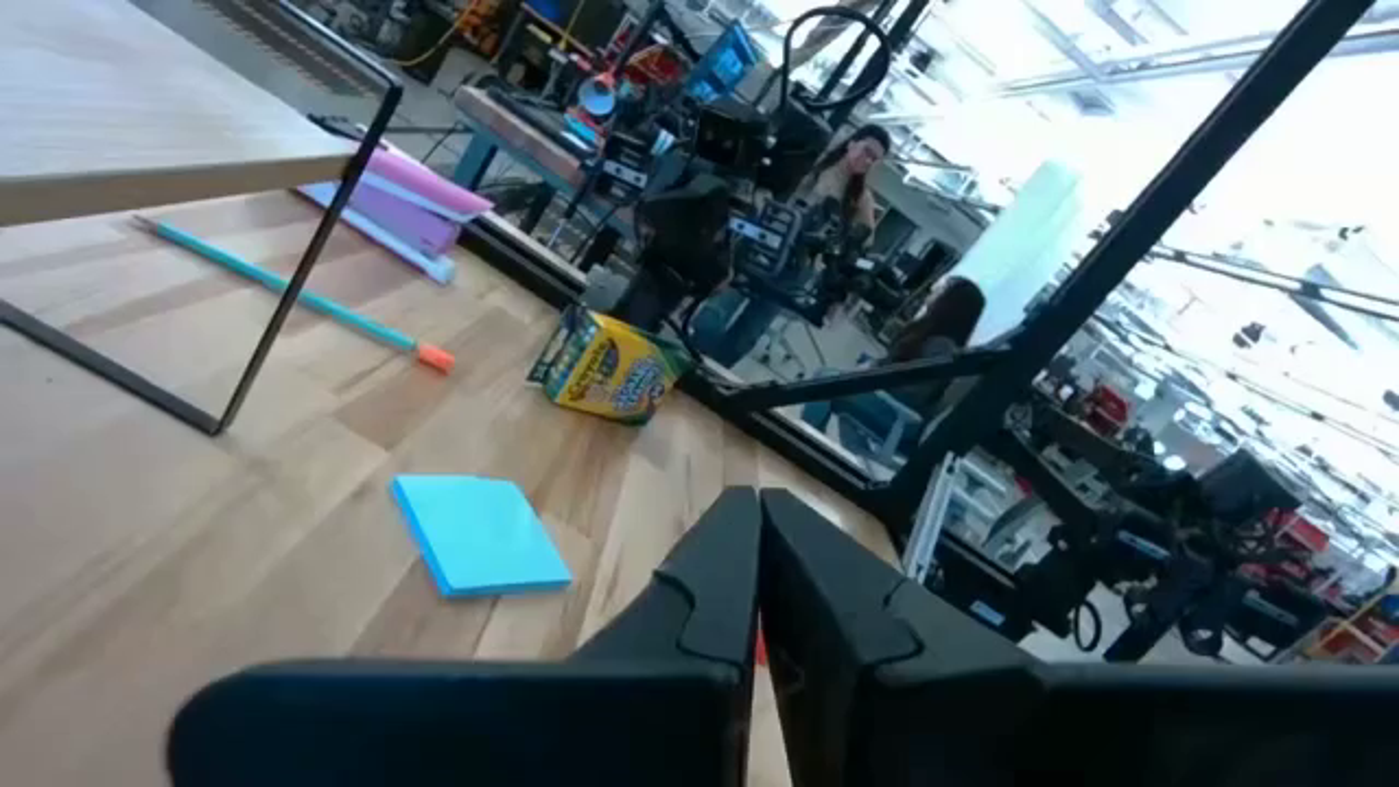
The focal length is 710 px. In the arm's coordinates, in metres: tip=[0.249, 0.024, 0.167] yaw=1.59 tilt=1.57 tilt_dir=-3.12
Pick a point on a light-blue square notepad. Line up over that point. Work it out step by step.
Light-blue square notepad: at (473, 521)
Spot straight below the gripper: below the image
Offset right in the image ≈ -0.036 m
Offset up in the image ≈ 0.230 m
Image right, in the arm's axes = (cos(yaw), sin(yaw)) = (cos(1.59), sin(1.59)) = (-0.019, 1.000)
Image up, in the arm's axes = (-sin(yaw), cos(yaw)) = (-1.000, -0.019)
Move = offset right × image right + offset up × image up = -0.036 × (-0.019, 1.000) + 0.230 × (-1.000, -0.019) = (-0.229, -0.040) m
New position = tip + move = (0.249, 0.024) + (-0.229, -0.040) = (0.020, -0.016) m
Distance to move = √((-0.229)² + (-0.040)²) = 0.232 m
Lined up to begin with (within 0.02 m)? 0.232 ≥ 0.02, so no
